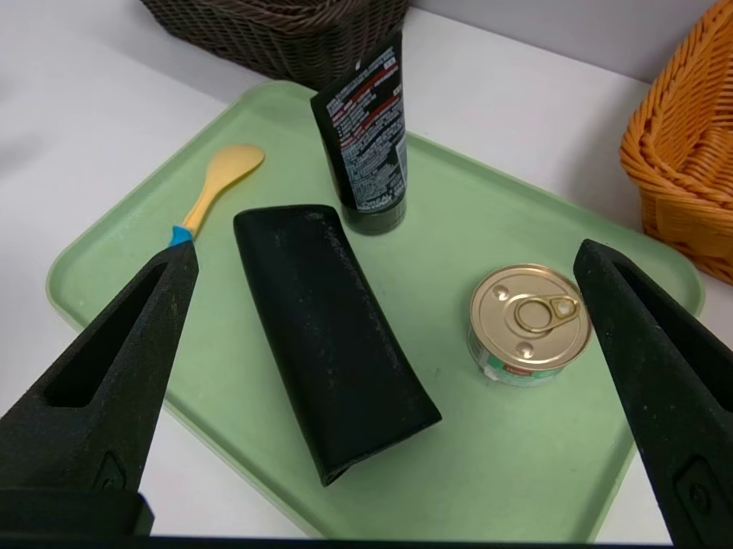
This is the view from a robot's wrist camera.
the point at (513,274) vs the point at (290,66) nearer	The point at (513,274)
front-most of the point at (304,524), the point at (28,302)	The point at (304,524)
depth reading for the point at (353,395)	26.0 cm
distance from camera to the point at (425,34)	48.5 cm
